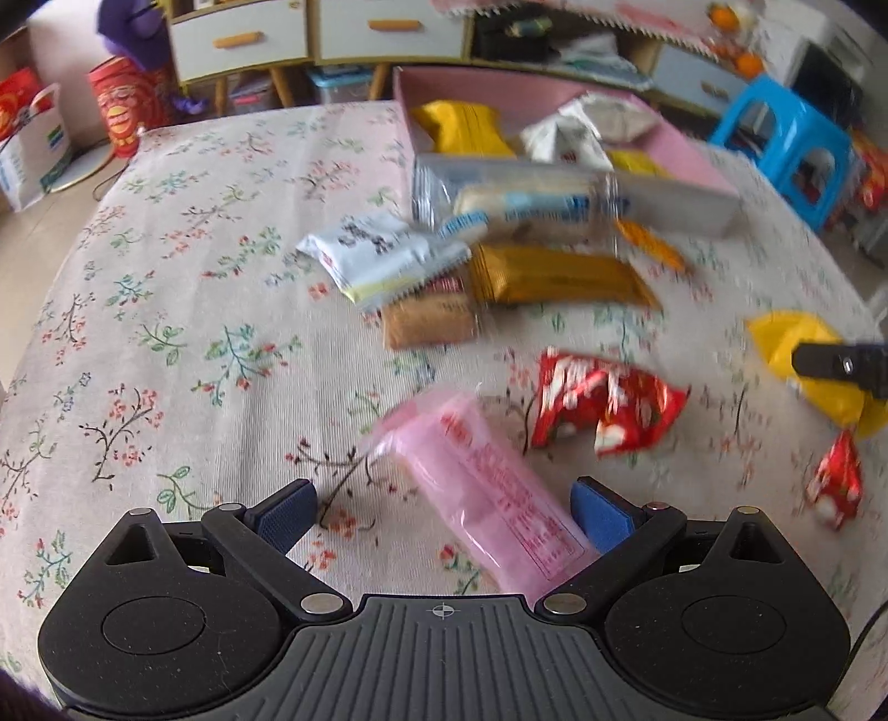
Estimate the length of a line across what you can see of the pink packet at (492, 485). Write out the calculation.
True size ≈ 3.5 cm
Edge pixels: (446, 523), (524, 460)
Apparent size = √((524 - 446)² + (523 - 460)²) = 100 px
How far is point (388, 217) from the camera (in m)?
0.22
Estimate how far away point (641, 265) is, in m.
0.24
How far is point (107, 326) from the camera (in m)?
0.19
